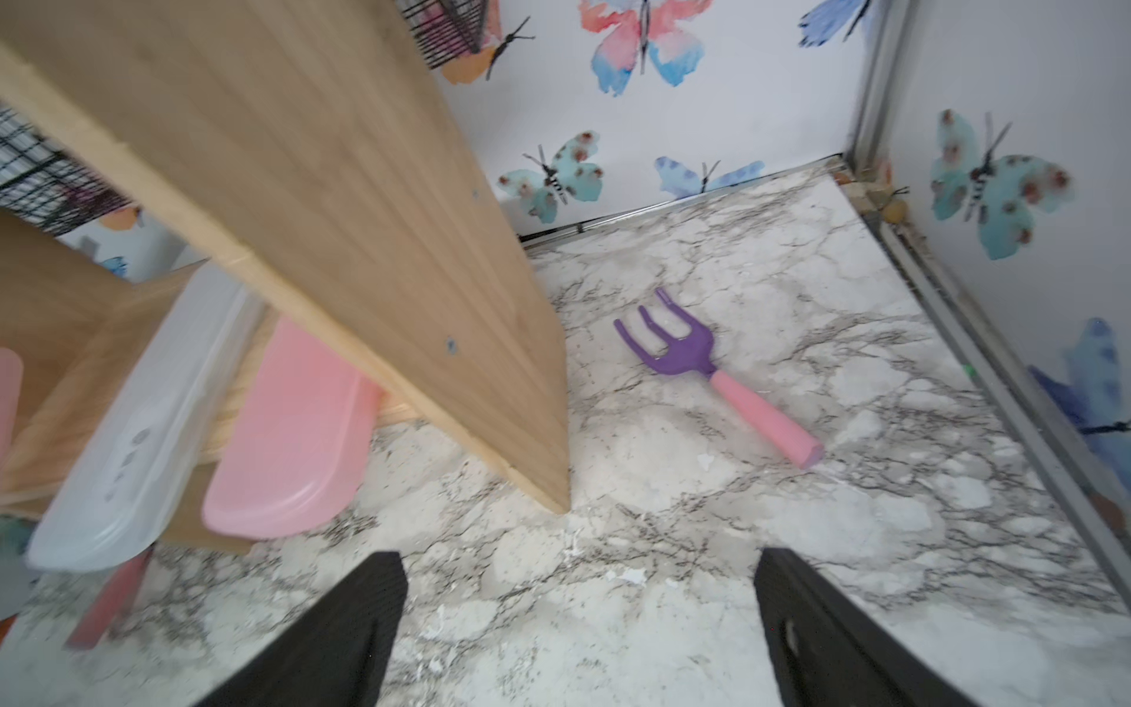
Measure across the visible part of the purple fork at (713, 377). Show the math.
Actual size ≈ 20.5 cm
Endpoints: (641, 315), (812, 464)
Size in pixels = √((812 - 641)² + (464 - 315)²) = 227 px
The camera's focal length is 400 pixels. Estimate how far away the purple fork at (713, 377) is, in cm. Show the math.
Depth = focal length · actual size / size in pixels = 400 · 20.5 / 227 = 36.1 cm
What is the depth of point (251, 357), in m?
0.271
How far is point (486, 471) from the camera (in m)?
0.413
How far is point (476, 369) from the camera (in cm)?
24.5
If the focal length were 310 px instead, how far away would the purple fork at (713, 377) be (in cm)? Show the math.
Depth = focal length · actual size / size in pixels = 310 · 20.5 / 227 = 28.0 cm
